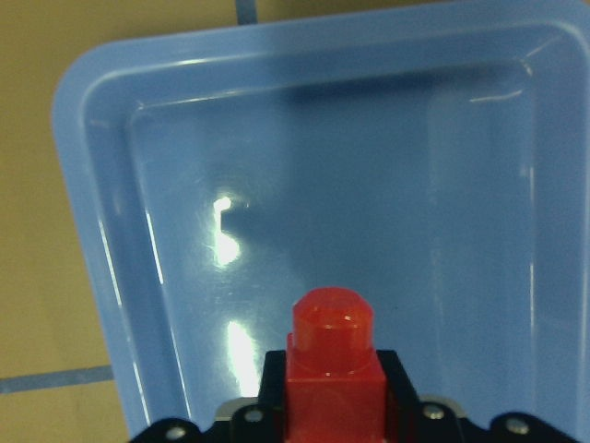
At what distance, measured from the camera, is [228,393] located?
258mm

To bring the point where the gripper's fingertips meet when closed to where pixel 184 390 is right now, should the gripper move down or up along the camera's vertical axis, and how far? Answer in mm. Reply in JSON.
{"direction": "down", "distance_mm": 43}

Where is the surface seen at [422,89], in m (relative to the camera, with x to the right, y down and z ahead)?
(0.067, -0.071, 0.228)

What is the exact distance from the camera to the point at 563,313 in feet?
0.789

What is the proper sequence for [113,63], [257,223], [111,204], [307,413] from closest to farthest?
[307,413], [113,63], [111,204], [257,223]

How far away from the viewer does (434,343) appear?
0.260m

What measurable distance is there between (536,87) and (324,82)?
0.113m

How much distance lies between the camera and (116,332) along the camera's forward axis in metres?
0.219

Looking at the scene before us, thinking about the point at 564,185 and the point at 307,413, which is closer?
the point at 307,413

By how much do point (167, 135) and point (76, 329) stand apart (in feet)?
0.402

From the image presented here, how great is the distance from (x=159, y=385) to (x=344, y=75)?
0.642ft

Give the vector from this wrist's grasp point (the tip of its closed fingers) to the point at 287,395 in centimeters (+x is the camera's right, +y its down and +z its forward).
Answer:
(-1.6, -0.5, -2.9)

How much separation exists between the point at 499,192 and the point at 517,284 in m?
0.058

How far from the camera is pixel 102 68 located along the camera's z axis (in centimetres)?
19.2

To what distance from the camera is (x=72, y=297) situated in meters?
0.238

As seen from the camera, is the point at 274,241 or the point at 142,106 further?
the point at 274,241

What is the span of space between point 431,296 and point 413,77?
12.5 cm

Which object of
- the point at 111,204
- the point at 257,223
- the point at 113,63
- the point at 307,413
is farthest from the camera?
the point at 257,223

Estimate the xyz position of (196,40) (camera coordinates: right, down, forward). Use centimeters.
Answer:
(-4.6, -8.3, 19.3)

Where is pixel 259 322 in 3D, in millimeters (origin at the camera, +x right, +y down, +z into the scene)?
(-22, 58, 250)

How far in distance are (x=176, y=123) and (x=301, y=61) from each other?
72 mm

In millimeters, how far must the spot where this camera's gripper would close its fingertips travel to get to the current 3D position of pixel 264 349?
100

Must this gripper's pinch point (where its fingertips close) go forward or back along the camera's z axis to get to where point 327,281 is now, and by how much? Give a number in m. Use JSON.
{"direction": "forward", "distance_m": 0.088}

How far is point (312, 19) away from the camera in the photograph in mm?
195

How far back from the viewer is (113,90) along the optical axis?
0.200 m

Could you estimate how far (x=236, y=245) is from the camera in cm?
23.9
